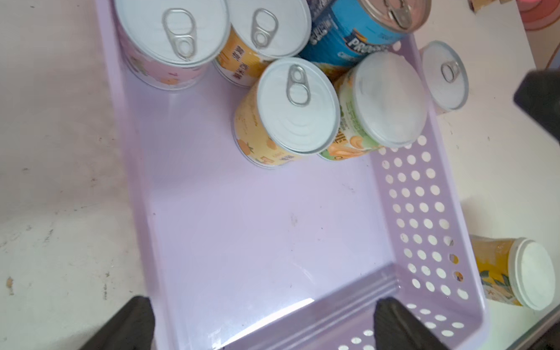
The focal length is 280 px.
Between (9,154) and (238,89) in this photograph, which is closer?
(9,154)

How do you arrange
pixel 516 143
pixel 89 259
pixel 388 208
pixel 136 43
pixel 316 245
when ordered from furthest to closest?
pixel 516 143, pixel 388 208, pixel 316 245, pixel 89 259, pixel 136 43

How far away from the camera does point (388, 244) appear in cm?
32.4

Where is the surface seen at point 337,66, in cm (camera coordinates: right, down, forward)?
(5.1, -9.2, 25.0)

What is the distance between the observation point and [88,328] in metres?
0.193

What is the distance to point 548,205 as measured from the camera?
1.597 feet

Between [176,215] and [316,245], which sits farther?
[316,245]

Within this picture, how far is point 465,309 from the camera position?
0.871 feet

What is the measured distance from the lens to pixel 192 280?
227mm

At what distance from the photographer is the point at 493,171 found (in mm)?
431

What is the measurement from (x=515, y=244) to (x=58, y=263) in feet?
1.367

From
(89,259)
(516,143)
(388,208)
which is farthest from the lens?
(516,143)

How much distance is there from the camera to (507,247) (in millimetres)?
318

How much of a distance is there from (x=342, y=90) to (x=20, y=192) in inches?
9.71

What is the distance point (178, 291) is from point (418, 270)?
229mm

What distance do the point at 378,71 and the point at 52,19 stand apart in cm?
25.7

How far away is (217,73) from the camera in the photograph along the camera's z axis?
0.252 meters

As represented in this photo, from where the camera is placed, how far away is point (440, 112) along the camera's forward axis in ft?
1.020

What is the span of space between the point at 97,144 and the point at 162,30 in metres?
0.096

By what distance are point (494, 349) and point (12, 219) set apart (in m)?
0.524

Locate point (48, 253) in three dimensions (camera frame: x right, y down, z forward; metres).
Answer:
(-0.159, 0.050, 0.186)

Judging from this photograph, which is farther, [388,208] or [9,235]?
[388,208]

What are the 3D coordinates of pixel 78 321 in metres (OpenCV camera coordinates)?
(-0.139, 0.093, 0.191)
